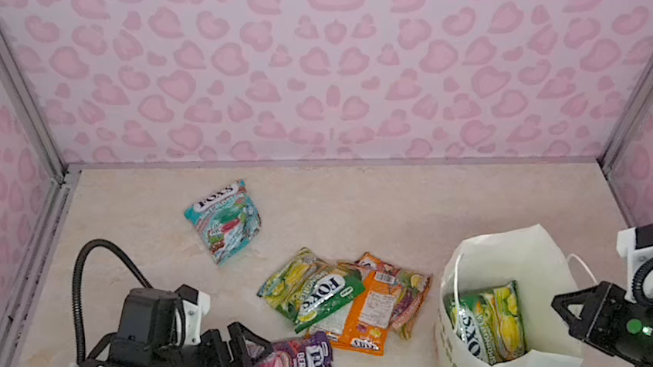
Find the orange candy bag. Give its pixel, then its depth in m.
(389, 299), 0.964 m
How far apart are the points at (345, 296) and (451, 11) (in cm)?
52.7
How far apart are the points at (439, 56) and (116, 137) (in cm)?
66.9
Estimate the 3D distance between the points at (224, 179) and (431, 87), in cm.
45.6
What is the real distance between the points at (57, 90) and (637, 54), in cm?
109.9
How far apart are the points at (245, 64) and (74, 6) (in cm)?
30.8
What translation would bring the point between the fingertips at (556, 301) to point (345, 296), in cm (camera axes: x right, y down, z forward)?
-23.6, 3.3, 26.6
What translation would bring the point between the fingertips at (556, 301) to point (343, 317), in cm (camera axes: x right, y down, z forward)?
-23.9, 6.6, 25.9
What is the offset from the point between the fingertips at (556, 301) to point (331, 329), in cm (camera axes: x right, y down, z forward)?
-25.9, 8.7, 26.1
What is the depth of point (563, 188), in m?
1.215
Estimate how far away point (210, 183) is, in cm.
119.8
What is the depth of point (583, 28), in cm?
103.4
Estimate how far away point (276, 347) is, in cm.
92.7
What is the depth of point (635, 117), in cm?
116.5
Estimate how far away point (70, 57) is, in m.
1.060
